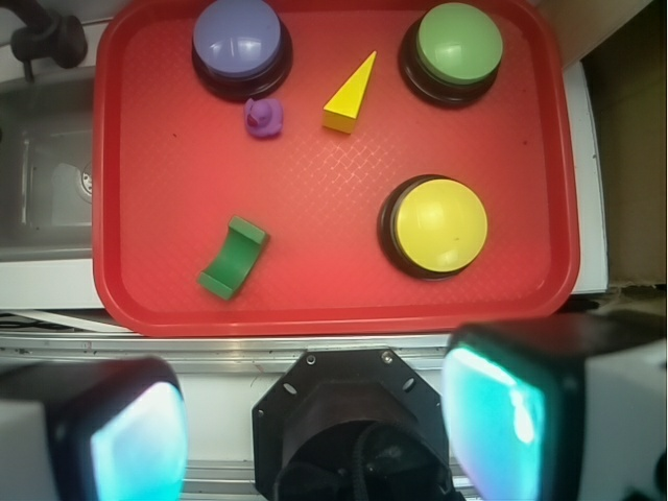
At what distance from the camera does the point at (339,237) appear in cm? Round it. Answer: roughly 29 centimetres
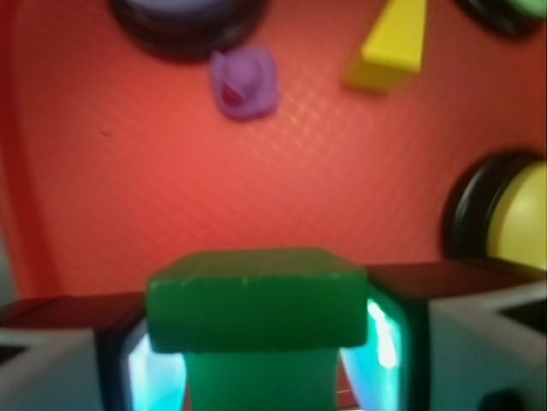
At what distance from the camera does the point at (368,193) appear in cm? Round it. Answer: roughly 15 centimetres
